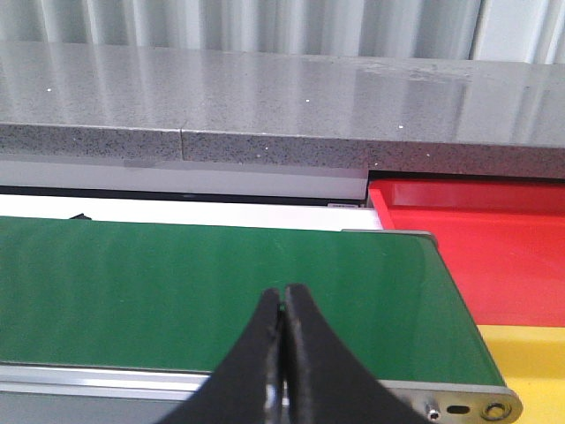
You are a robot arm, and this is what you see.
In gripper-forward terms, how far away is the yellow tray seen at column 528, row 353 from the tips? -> 16.0 cm
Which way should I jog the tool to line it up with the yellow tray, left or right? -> Right
